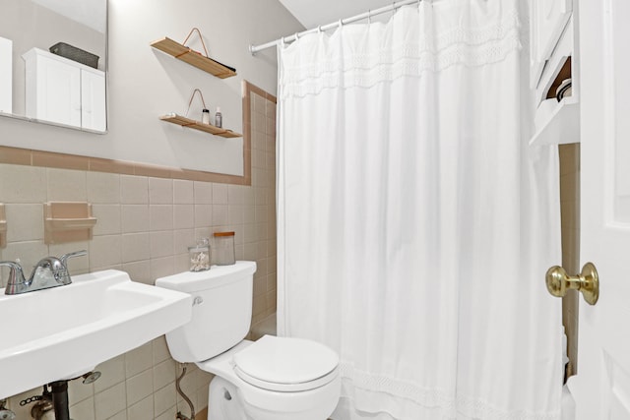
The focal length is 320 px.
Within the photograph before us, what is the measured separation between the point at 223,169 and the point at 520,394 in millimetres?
1668

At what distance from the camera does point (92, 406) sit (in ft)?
3.62

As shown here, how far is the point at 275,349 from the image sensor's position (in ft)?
4.66

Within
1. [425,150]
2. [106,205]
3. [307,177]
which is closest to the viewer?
[106,205]

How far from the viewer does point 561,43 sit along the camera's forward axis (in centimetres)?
72

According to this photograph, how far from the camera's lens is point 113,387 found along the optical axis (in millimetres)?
1168

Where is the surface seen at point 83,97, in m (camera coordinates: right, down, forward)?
(-0.78, -0.38, 1.10)

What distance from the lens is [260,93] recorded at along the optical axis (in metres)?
1.98

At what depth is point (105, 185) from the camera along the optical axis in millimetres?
1165

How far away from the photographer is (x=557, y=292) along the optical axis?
550 mm

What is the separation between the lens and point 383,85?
155cm

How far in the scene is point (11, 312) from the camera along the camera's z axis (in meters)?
0.85

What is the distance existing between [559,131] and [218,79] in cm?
146

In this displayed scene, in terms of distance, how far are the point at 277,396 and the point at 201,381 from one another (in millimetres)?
598

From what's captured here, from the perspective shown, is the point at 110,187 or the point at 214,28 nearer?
the point at 110,187

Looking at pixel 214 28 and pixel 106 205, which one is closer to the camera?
pixel 106 205

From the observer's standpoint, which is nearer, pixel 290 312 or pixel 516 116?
pixel 516 116

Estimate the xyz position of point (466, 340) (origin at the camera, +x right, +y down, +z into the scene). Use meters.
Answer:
(0.66, 0.57, 1.41)

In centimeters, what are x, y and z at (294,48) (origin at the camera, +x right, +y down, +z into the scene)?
(-11, -89, 180)

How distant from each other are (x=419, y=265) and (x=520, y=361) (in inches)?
21.1

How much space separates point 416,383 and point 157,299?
46.5 inches

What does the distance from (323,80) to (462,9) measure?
0.68m

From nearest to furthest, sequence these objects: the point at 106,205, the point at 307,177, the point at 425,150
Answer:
1. the point at 106,205
2. the point at 425,150
3. the point at 307,177
